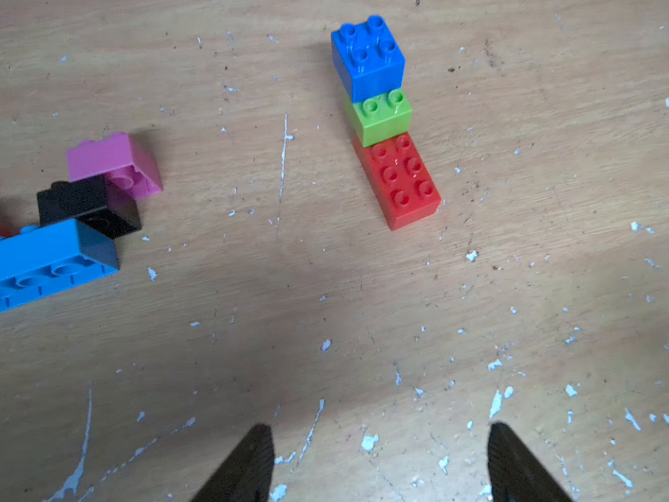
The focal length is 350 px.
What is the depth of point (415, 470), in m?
0.181
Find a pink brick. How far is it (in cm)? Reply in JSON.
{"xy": [115, 157], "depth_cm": 18.2}
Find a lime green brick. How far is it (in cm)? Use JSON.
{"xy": [379, 117], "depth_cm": 19.6}
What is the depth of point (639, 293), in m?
0.221
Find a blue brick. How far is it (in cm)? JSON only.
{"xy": [47, 260], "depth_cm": 16.4}
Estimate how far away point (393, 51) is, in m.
0.180
